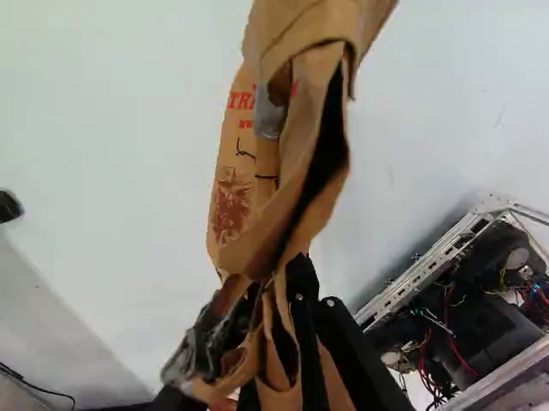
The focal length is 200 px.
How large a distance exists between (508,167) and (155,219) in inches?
33.61

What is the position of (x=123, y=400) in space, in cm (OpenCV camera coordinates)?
(-63.1, 75.5, 79.7)

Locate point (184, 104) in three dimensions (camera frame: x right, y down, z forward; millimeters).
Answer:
(-182, -208, 388)

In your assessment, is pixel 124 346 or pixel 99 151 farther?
pixel 124 346

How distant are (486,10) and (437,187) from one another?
0.344m

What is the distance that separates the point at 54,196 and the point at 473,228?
945 mm

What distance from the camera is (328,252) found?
1.796ft

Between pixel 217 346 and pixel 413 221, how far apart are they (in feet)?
1.870

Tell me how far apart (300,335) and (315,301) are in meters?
0.030

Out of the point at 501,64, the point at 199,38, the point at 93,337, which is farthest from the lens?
the point at 93,337

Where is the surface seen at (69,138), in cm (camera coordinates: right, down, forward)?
(-42.0, -15.0, 40.0)

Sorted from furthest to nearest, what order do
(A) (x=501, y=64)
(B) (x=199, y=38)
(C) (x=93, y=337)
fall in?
1. (C) (x=93, y=337)
2. (A) (x=501, y=64)
3. (B) (x=199, y=38)

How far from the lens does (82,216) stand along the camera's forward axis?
46.8 centimetres

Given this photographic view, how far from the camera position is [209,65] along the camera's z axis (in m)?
0.367

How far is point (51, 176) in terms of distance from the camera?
42.8 centimetres

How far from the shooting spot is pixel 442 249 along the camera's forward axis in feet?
1.593

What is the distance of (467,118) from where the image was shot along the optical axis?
0.431 metres

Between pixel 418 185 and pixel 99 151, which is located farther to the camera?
pixel 418 185

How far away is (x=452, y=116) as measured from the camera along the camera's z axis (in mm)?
427

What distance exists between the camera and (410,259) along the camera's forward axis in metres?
0.573

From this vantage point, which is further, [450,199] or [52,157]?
[450,199]

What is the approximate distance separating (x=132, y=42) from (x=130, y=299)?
2.006 feet

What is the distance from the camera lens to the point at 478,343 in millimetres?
408
